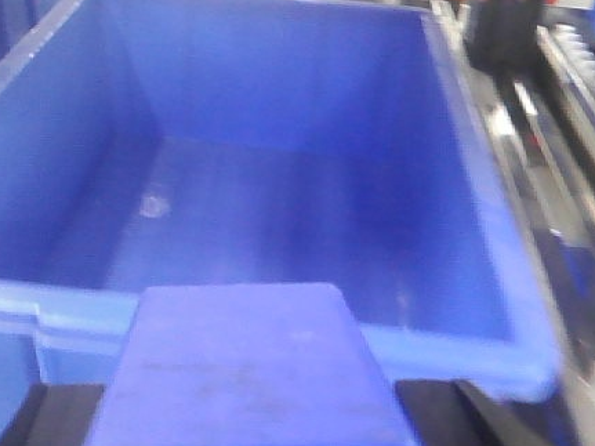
Point column 182, row 343 sits 9.5 cm from the camera.
The distance between the lens and point column 334, row 210 is 67.7 cm.
The vector from point column 316, row 399 to point column 192, row 370 has a length of 1.7 cm.
From the look of it, point column 407, row 21 is 67.7 cm from the camera.
Between point column 192, row 370 and point column 32, row 354, the lens is nearest to point column 192, row 370.
distance from point column 407, row 21 to point column 32, row 354 is roughly 49.6 cm
From where the picture was taken, point column 316, row 399 is about 8.3 cm away.
The depth at point column 50, row 122 is 56.1 cm.
